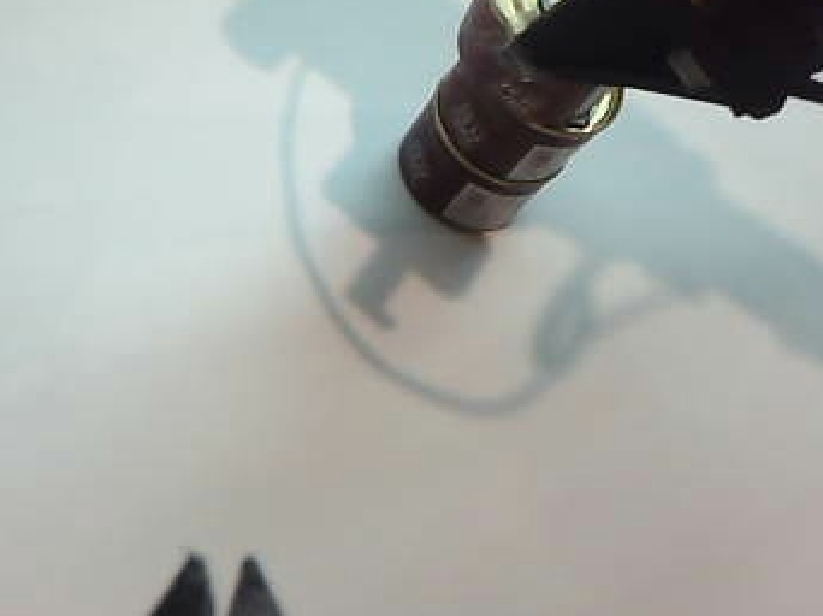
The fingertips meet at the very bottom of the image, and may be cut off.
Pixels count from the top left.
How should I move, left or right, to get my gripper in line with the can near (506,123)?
I'm going with right.
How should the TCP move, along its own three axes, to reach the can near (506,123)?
Shift 6.5 cm right, 8.0 cm down and 25.1 cm forward.
